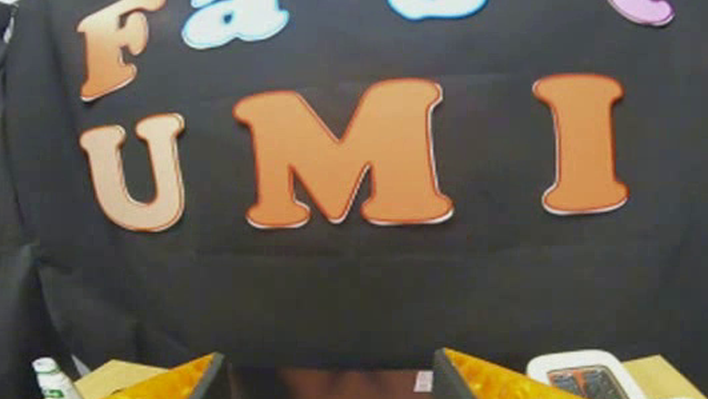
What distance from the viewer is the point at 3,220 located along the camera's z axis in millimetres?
906

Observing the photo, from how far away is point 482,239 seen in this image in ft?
2.446

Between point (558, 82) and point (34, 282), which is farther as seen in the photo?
point (34, 282)

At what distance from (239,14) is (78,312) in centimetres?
95.0

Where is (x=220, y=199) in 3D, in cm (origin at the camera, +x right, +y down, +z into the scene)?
(-26.1, -0.1, 82.8)

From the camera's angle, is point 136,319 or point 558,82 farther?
point 136,319

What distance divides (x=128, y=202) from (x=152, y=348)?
0.425 metres

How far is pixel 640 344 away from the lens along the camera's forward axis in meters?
0.714

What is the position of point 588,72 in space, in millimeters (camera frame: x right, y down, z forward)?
(419, -259, 667)

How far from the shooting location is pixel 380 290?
79.5 centimetres

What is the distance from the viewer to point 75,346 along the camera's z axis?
3.258 ft

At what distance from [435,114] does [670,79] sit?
476mm

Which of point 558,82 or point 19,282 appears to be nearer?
point 558,82

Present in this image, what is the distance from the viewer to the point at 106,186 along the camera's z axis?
0.886 metres

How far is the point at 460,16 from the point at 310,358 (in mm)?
814

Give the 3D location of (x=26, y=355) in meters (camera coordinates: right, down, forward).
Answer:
(-0.898, 0.492, 0.878)

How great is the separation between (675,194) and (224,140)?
876 millimetres

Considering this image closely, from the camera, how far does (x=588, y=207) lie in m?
0.701

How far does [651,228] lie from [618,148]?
7.29 inches

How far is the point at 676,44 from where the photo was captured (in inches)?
24.30

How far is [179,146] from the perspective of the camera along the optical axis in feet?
2.722
